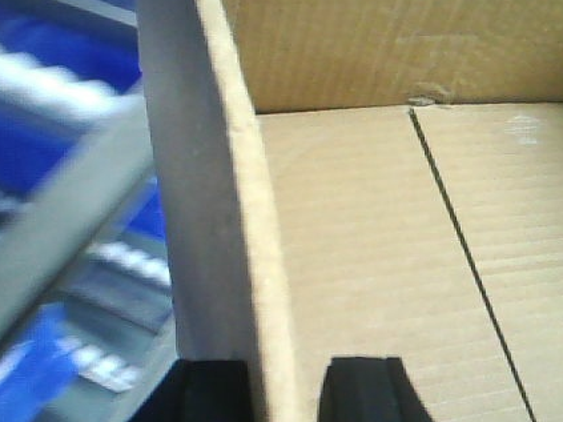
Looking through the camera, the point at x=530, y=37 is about 34 centimeters away.
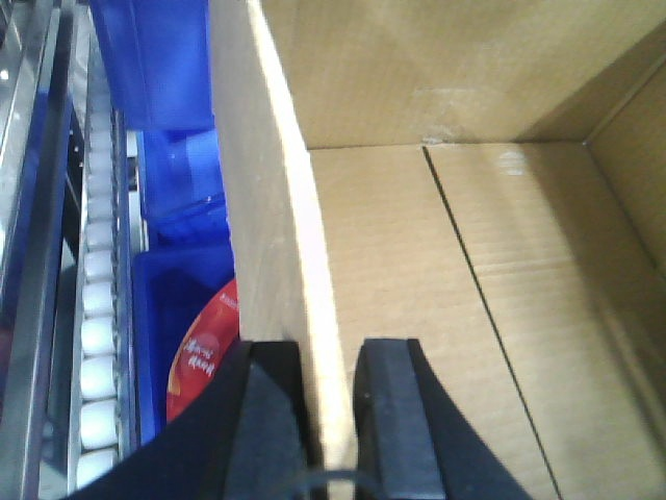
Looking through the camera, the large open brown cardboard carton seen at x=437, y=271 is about 34 centimeters away.
